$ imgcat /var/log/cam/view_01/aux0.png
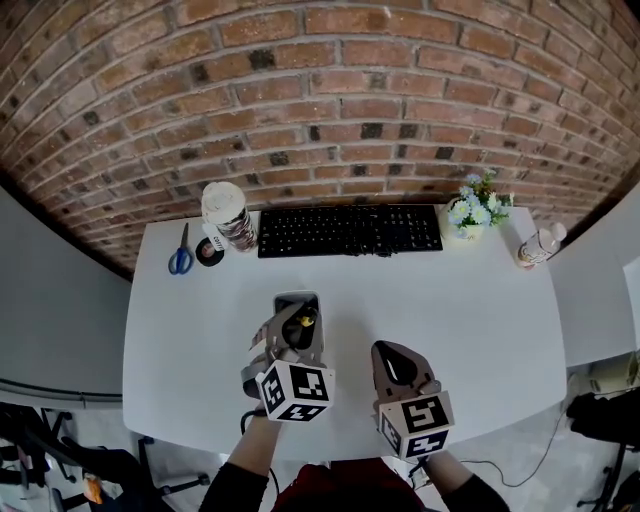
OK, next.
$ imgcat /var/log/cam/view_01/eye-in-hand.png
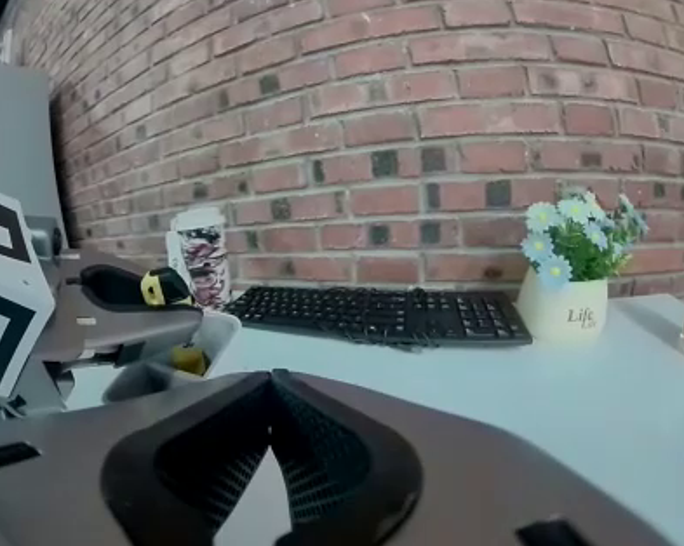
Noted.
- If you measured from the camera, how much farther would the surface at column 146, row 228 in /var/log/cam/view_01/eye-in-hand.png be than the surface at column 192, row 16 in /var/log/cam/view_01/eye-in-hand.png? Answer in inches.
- It's 7.9 inches farther away.
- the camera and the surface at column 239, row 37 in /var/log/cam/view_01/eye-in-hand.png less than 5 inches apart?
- no
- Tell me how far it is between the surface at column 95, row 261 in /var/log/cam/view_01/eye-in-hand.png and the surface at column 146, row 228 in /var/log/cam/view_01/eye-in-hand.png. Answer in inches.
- Looks like 20.1 inches.
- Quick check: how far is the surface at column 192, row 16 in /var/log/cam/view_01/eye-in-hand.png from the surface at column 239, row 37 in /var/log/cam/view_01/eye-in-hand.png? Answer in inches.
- It's about 5.8 inches.
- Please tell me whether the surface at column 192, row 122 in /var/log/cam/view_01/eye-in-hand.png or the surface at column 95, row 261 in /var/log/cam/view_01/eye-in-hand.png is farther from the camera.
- The surface at column 192, row 122 in /var/log/cam/view_01/eye-in-hand.png is farther.
